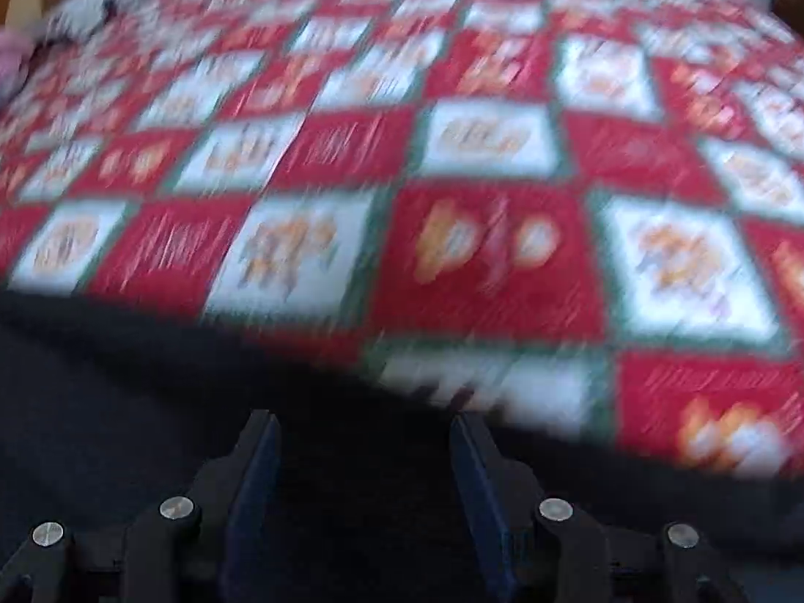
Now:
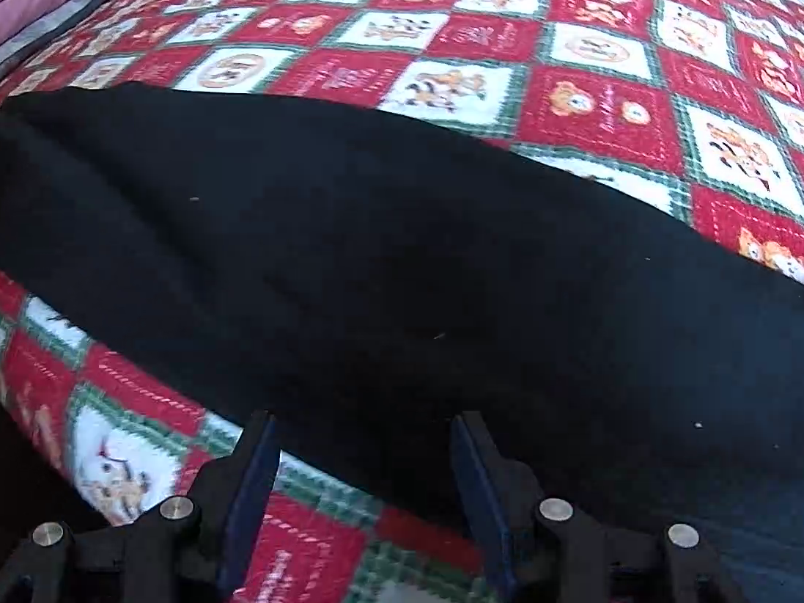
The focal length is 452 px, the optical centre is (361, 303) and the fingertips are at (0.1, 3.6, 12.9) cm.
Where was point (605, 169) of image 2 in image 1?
[490, 366]
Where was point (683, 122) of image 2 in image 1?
[603, 237]
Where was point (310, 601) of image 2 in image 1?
out of view
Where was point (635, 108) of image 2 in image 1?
[534, 231]
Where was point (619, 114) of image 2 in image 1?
[513, 248]
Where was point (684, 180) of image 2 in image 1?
[608, 350]
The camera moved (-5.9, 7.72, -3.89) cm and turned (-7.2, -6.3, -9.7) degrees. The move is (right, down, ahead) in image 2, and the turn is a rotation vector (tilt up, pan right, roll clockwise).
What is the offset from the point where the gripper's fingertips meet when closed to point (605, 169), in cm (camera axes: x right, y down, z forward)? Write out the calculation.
In image 1: (490, 366)
Lens distortion: too large to triangulate
Depth by eye ≈ 19.1 cm
Right of the camera ≈ 11.9 cm
Down from the camera ≈ -6.6 cm
From the fingertips = (right, down, depth) - fingertips = (11.9, -6.6, 19.1) - (0.1, 3.6, 12.9) = (11.8, -10.2, 6.2) cm
Would the fingertips close on that exact spot? no
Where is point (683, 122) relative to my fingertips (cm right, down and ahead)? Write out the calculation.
In image 1: (603, 237)
Lens distortion: too large to triangulate
Depth by eye ≈ 20.4 cm
Right of the camera ≈ 19.4 cm
Down from the camera ≈ -10.9 cm
From the fingertips = (right, down, depth) - fingertips = (19.4, -10.9, 20.4) - (0.1, 3.6, 12.9) = (19.3, -14.5, 7.5) cm
Would the fingertips close on that exact spot? no
